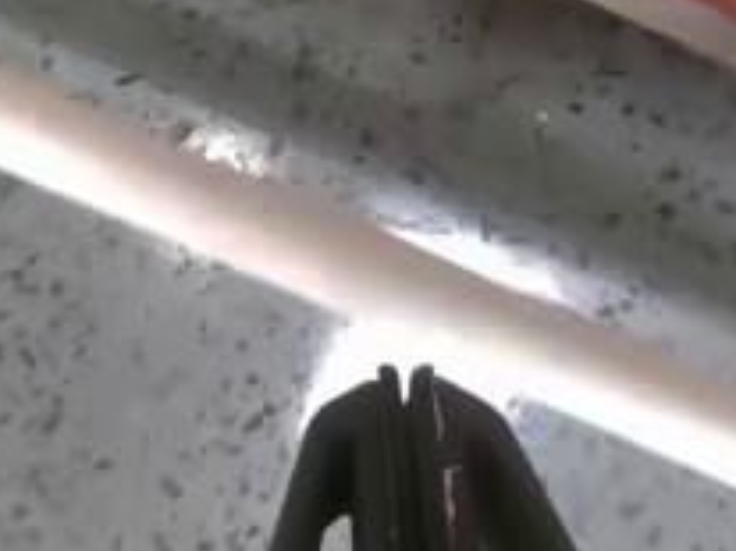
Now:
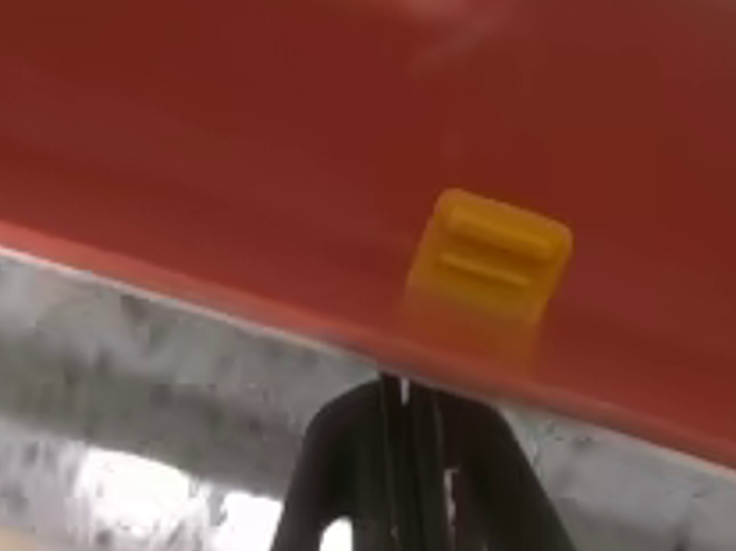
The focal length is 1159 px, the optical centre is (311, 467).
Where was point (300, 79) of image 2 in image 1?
out of view
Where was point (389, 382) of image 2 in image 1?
on the gripper
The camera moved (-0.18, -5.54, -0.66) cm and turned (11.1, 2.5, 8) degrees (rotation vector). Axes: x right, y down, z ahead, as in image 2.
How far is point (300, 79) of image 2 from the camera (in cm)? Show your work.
Match in image 1: out of view, so can't triangulate
Depth by eye ≈ 14.8 cm
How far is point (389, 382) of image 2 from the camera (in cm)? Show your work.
Match in image 1: it moves with the camera, so can't triangulate
Depth by eye ≈ 11.9 cm
